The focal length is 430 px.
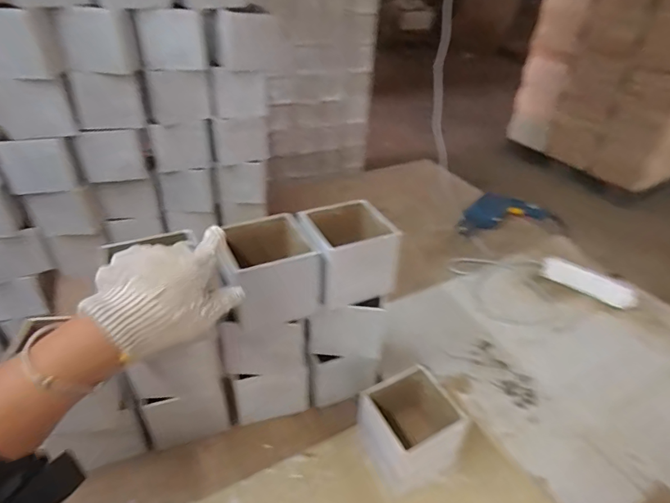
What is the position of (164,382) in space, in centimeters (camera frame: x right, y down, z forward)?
(-23.7, 18.3, 61.6)

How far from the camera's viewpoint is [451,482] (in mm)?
617

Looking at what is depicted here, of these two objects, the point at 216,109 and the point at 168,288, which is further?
the point at 216,109

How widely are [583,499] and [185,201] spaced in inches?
37.54

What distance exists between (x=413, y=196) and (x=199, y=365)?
1.006 meters

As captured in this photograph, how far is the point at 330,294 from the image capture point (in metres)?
0.626

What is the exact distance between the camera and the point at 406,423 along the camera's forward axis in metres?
0.672

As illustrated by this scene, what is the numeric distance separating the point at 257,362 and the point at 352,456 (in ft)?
0.663

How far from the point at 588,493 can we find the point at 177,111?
101.3 cm

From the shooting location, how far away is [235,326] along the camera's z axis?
1.984 feet

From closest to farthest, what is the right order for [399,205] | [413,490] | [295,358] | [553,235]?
[413,490], [295,358], [553,235], [399,205]

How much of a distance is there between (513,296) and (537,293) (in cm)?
6.0

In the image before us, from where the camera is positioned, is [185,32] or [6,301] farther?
[6,301]

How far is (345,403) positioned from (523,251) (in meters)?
0.749

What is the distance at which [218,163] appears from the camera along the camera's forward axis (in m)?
1.034

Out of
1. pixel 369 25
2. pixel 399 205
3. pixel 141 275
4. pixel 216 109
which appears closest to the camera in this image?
pixel 141 275

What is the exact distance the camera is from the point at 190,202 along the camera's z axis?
1.034 m

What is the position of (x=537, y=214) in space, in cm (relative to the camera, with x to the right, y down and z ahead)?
(60.3, -11.2, 127.3)

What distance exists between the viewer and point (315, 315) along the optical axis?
64.3 cm

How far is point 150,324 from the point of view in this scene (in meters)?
0.365

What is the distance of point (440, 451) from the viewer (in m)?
0.611

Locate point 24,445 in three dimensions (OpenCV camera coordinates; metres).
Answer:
(-0.227, 0.142, 0.328)

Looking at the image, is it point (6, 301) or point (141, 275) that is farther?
point (6, 301)
